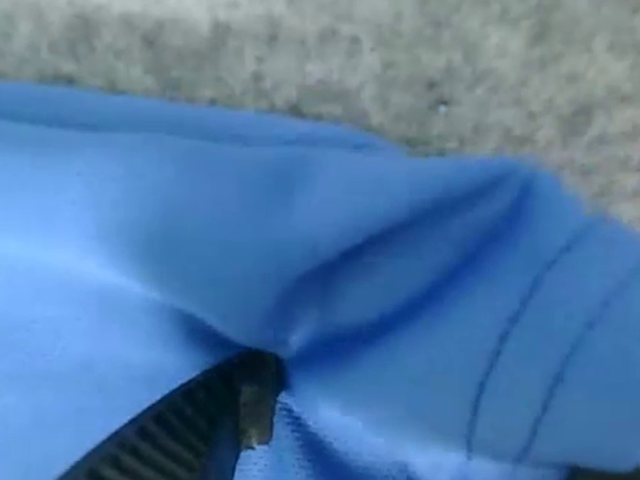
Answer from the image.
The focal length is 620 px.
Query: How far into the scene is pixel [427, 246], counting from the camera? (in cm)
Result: 9.6 centimetres
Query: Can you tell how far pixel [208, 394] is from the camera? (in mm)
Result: 109 millimetres
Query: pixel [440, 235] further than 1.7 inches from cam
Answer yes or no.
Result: Yes
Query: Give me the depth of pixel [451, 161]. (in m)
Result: 0.091 metres
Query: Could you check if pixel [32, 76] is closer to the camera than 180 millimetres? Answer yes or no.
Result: Yes
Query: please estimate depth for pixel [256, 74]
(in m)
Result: 0.085 metres
